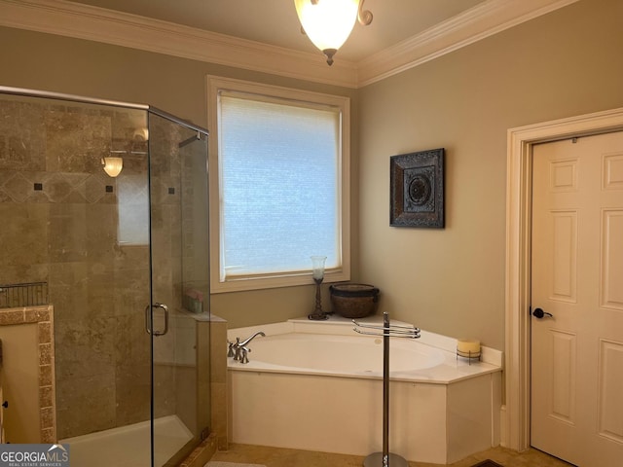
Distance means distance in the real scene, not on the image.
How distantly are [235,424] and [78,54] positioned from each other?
261 cm

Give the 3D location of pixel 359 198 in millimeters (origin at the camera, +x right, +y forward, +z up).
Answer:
(435, 4051, 312)

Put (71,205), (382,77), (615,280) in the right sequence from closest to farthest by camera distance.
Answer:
(615,280) < (71,205) < (382,77)

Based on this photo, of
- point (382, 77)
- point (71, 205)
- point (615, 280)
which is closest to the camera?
point (615, 280)

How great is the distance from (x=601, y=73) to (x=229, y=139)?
2.41 meters

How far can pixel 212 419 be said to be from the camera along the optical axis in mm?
2852

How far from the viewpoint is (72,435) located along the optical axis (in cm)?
277

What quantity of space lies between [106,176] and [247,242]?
3.74ft

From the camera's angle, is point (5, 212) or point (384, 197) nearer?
point (5, 212)

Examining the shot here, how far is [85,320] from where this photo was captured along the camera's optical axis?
9.45 feet

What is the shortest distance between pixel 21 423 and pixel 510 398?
9.20ft

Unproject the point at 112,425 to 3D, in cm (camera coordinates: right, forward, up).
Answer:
(-127, 286, -122)

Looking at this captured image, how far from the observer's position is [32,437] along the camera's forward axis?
2.38m

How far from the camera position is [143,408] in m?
2.76

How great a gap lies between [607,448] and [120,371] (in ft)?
9.59

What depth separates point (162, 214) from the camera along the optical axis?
269 centimetres

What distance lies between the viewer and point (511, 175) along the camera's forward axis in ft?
9.09

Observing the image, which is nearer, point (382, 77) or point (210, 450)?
point (210, 450)

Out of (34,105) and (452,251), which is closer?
(34,105)

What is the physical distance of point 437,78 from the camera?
3.27 meters

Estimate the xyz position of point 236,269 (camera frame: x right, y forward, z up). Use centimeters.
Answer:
(-59, 351, -28)

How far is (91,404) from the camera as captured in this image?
9.43 ft

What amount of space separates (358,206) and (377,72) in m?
1.16
